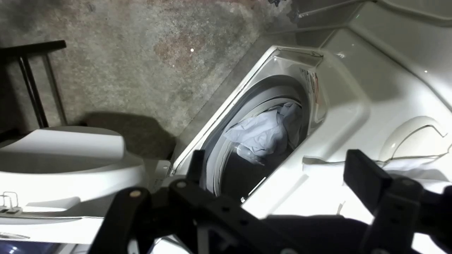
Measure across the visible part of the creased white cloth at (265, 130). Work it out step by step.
Real span ≈ 16.3 cm
Edge pixels: (259, 114), (275, 153)
Apparent span = √((275 − 259)² + (153 − 114)²) = 42 px
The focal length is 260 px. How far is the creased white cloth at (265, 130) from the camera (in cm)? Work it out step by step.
Depth = focal length × real span / apparent span = 260 × 16.3 / 42 = 100.9 cm
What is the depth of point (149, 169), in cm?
91.6
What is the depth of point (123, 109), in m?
1.289
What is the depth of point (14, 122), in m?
1.304
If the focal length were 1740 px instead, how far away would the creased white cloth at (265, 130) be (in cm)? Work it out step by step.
Depth = focal length × real span / apparent span = 1740 × 16.3 / 42 = 675.3 cm
